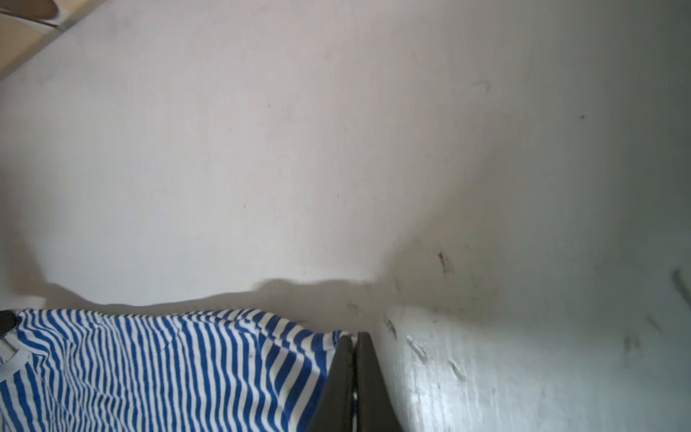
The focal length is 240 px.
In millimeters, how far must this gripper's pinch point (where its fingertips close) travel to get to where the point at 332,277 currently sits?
34

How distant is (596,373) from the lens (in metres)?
0.087

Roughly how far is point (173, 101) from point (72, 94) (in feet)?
0.372

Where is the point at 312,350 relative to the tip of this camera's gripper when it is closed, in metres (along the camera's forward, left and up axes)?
(0.025, 0.018, -0.013)

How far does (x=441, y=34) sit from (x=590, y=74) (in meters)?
0.053

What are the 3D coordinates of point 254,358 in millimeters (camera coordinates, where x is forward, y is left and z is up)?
(133, 51, -74)

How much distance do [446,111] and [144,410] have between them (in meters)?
0.269

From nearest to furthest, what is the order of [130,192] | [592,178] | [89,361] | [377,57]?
[592,178], [377,57], [130,192], [89,361]

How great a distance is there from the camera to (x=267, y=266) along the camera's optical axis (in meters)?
0.133

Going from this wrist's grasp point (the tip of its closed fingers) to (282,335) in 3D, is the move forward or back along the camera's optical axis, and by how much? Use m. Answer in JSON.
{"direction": "forward", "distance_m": 0.030}

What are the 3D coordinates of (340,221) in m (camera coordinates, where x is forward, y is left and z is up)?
(0.117, 0.004, -0.004)

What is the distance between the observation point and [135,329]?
17.3 cm

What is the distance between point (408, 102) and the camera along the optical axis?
0.341 ft

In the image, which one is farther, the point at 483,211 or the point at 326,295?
the point at 326,295

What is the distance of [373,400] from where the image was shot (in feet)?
0.210

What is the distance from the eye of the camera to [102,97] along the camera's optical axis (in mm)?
176

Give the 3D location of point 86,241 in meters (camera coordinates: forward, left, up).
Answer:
(0.191, 0.207, -0.021)

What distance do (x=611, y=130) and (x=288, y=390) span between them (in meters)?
0.168

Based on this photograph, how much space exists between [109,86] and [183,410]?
0.707 ft

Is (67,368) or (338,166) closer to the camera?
(338,166)

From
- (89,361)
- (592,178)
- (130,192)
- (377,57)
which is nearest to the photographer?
(592,178)

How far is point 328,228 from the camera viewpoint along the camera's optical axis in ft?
0.393

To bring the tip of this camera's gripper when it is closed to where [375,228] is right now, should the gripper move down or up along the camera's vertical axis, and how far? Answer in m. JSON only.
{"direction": "up", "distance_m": 0.044}

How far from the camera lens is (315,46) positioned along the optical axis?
0.117 metres

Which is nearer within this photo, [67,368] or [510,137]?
[510,137]

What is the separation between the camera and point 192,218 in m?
0.151

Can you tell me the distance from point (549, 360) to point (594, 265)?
0.120ft
